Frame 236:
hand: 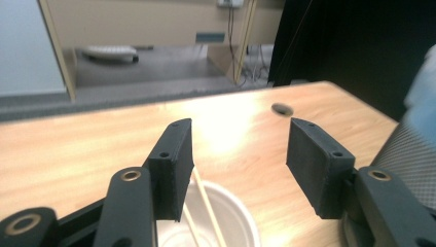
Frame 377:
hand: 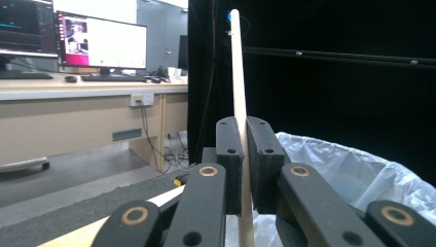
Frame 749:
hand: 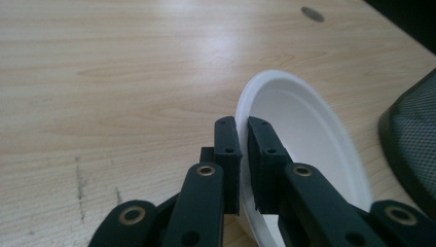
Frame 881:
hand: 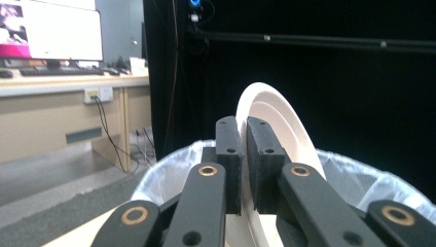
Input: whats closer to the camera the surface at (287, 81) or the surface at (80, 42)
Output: the surface at (287, 81)
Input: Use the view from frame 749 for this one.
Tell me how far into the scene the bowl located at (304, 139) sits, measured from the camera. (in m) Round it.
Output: 0.2 m
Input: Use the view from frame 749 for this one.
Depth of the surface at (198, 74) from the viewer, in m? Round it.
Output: 0.2 m
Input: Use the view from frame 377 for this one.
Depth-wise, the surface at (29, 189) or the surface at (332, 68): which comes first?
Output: the surface at (332, 68)
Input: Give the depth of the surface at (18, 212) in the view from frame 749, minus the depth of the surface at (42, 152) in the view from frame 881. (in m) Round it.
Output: -1.1 m
